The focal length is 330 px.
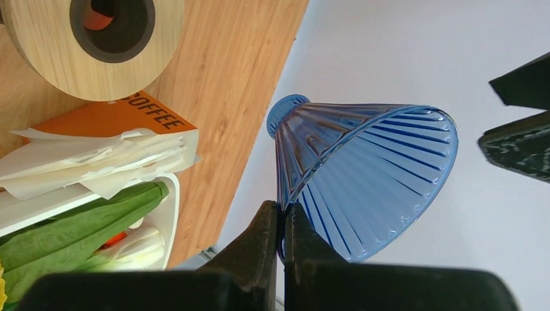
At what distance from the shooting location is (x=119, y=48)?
241mm

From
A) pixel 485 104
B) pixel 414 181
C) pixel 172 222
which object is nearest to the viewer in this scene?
pixel 414 181

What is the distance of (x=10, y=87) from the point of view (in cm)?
32.2

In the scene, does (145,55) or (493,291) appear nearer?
(493,291)

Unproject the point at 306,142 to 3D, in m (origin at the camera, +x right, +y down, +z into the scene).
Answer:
(0.013, -0.005, 0.137)

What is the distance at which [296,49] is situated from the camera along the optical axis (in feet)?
2.482

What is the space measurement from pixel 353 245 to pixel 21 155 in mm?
321

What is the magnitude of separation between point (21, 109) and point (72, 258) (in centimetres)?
17.4

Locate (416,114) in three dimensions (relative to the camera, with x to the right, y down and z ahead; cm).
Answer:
(6.3, -1.8, 14.5)

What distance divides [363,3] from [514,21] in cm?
27.3

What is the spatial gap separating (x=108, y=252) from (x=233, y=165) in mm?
356

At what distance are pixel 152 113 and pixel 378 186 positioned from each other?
297mm

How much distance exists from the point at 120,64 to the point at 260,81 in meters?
0.475

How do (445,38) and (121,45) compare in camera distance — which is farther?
(445,38)

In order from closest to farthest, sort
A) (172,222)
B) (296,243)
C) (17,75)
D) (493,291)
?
(493,291)
(296,243)
(17,75)
(172,222)

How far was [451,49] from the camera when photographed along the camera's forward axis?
0.623 m

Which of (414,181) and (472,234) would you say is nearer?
(414,181)

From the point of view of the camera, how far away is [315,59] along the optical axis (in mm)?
742

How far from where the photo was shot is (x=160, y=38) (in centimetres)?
25.9

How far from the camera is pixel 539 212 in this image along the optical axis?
57.6 cm

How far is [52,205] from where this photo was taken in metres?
0.335

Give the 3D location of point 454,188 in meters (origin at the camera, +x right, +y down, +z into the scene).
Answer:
(0.350, 0.065, 0.632)

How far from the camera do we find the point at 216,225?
869 mm
